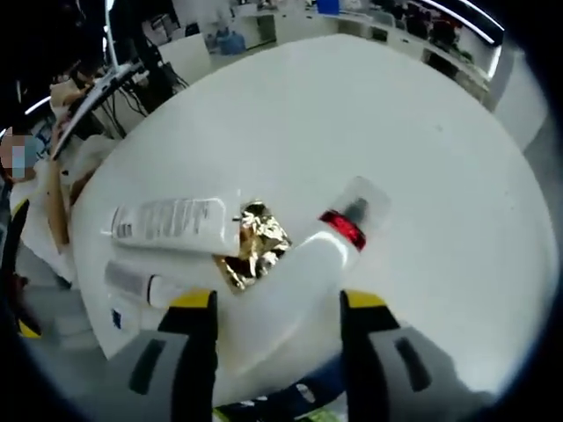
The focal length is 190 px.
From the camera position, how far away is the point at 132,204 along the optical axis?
189 millimetres

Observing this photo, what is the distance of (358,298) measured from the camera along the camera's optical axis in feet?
0.29

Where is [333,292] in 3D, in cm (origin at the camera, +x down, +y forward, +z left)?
(6.4, 12.8, -4.2)

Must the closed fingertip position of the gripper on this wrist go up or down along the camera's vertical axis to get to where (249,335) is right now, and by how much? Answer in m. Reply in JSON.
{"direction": "down", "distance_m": 0.044}

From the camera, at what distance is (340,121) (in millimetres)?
208

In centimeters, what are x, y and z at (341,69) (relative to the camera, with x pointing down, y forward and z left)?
(-28.8, 28.4, -12.9)

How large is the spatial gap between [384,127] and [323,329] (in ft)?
0.79

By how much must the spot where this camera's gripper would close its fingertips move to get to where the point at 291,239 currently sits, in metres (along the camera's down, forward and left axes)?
(-0.030, 0.024, 0.001)

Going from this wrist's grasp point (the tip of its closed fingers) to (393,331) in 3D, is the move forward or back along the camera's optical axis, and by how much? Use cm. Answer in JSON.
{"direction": "back", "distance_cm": 7.4}

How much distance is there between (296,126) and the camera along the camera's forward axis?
8.25 inches

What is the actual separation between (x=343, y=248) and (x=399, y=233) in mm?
76

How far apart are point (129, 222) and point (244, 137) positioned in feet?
0.54

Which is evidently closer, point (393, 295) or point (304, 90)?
point (393, 295)

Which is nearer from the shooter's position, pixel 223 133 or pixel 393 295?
pixel 393 295

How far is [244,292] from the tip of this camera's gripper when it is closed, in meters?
0.04

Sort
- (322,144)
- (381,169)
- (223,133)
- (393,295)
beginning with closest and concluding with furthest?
(393,295), (381,169), (322,144), (223,133)

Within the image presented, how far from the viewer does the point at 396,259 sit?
132mm

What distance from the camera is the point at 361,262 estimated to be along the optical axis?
13.6cm

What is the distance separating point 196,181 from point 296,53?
426 mm

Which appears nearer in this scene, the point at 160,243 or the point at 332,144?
the point at 160,243

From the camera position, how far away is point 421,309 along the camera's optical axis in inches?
4.18

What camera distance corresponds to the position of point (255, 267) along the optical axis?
14.3 cm

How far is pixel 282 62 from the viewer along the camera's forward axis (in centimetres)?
31.5

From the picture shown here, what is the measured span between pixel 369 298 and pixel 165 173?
0.25 metres

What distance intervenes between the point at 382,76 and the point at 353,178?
0.31 m

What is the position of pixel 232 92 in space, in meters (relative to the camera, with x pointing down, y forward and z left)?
(-0.204, 0.269, 0.081)

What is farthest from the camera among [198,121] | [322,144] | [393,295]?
[198,121]
